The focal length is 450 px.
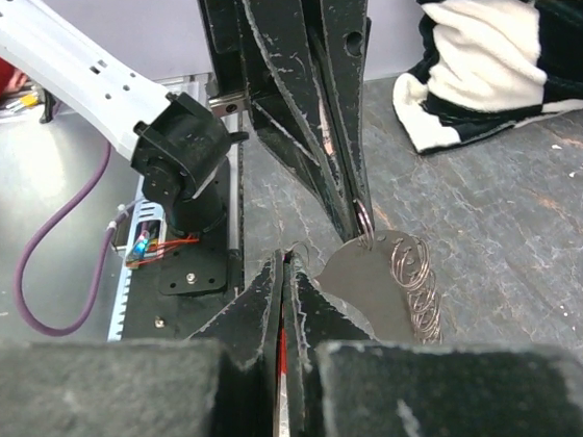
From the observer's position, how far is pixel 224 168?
0.559 metres

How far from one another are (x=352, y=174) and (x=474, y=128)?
0.427 metres

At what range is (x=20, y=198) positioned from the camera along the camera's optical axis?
1.873 feet

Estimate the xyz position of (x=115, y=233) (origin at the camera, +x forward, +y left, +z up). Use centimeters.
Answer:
(51.8, 20.4, -1.7)

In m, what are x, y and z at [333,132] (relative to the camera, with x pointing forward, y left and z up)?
(0.182, -0.017, 0.035)

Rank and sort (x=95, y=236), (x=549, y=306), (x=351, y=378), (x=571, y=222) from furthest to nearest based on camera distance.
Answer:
(x=95, y=236) → (x=571, y=222) → (x=549, y=306) → (x=351, y=378)

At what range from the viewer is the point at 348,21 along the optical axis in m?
0.167

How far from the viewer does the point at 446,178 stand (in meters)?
0.523

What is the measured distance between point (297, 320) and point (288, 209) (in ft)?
1.410

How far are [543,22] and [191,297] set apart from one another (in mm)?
468

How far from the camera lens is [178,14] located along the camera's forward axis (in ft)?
2.124

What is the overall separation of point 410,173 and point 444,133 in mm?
70

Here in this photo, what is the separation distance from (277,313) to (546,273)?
1.374 feet

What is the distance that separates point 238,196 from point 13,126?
1.327 feet

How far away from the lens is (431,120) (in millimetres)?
567

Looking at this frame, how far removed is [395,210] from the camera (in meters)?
0.499

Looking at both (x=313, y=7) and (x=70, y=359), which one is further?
(x=313, y=7)

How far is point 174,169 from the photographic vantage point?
0.397 metres

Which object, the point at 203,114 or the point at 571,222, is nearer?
the point at 203,114

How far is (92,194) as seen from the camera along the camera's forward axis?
56.5cm

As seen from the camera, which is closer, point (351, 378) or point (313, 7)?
point (351, 378)

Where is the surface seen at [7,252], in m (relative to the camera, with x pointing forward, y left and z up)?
(0.514, 0.328, -0.039)

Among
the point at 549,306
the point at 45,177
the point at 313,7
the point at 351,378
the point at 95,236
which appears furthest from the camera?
the point at 45,177
